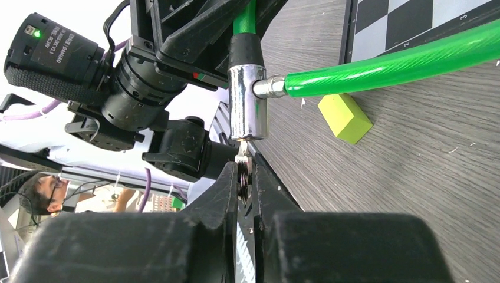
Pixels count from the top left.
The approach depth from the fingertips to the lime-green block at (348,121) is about 6.6 centimeters.
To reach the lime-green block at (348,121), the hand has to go right.
